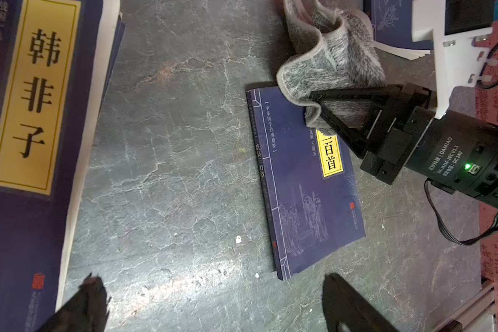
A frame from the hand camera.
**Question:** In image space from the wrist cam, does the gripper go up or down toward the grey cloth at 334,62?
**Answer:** up

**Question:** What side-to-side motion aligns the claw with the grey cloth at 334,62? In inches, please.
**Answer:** right: 4.5

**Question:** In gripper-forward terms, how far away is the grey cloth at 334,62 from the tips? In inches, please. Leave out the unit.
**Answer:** 7.3

